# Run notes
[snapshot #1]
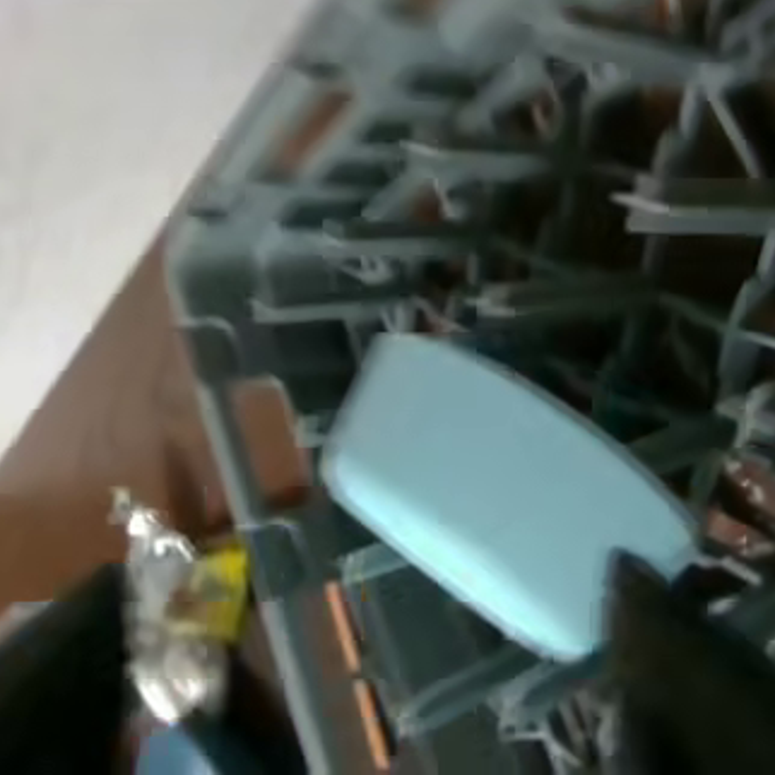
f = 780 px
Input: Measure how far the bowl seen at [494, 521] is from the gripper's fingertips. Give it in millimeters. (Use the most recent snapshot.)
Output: roughly 118 millimetres
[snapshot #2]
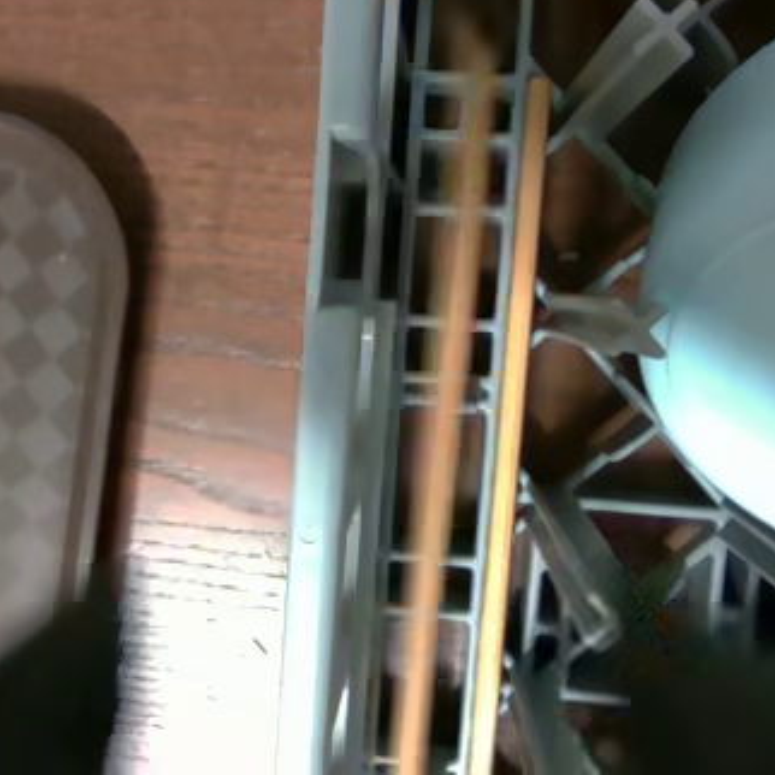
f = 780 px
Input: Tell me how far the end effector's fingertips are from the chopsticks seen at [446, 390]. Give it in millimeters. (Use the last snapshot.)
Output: Estimated at 128 millimetres.
